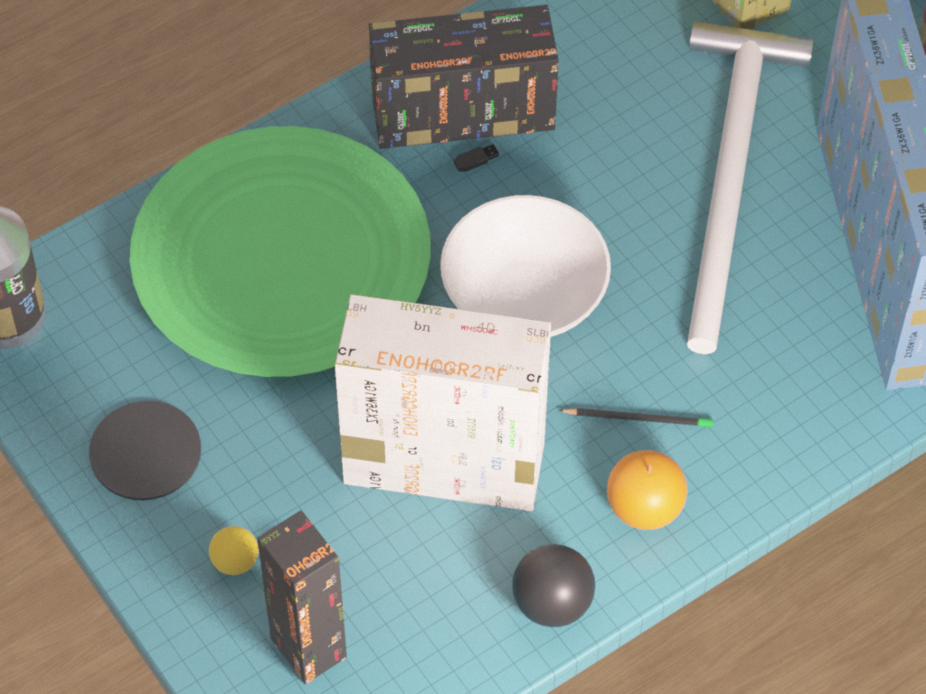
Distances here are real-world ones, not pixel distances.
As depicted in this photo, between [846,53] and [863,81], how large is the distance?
54 mm

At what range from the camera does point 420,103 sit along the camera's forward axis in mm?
2386

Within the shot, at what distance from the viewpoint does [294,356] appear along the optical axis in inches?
90.80

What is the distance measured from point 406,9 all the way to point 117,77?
1.333 feet

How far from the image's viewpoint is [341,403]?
7.031ft

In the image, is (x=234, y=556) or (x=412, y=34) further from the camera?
(x=412, y=34)

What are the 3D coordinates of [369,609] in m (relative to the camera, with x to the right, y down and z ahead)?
(-0.076, 0.213, 2.198)

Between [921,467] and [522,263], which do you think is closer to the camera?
[522,263]

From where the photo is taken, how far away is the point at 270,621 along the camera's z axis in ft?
7.044

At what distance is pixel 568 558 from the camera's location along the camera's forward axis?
215.1 centimetres

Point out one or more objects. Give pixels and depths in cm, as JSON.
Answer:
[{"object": "box", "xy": [303, 596], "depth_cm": 203.6}]

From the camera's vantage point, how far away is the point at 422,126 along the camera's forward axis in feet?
7.926

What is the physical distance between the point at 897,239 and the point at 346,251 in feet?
1.596

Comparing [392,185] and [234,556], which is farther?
[392,185]

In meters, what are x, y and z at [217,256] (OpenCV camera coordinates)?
(-0.215, -0.079, 2.372)

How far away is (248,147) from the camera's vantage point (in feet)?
7.929

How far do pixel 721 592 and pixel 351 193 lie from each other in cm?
104.5

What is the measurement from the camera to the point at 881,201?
2.238 metres
